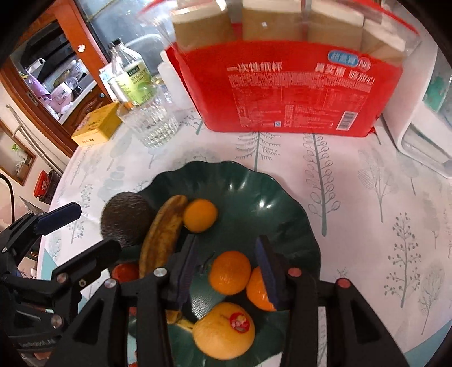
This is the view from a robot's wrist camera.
<question>How far is it from the dark green wavy plate located at (254,192) over to the spotted banana located at (161,240)? No need to be exact.</question>
<answer>Somewhere around 11 cm.</answer>
<question>Tell me which of the brown avocado located at (127,219) and the dark green wavy plate located at (254,192) sits nearer to the lens.</question>
<answer>The brown avocado, by the look of it.</answer>
<question>How wide must the gripper open to fit around the small orange located at (200,215)? No need to be exact.</question>
<answer>Roughly 3 cm.</answer>
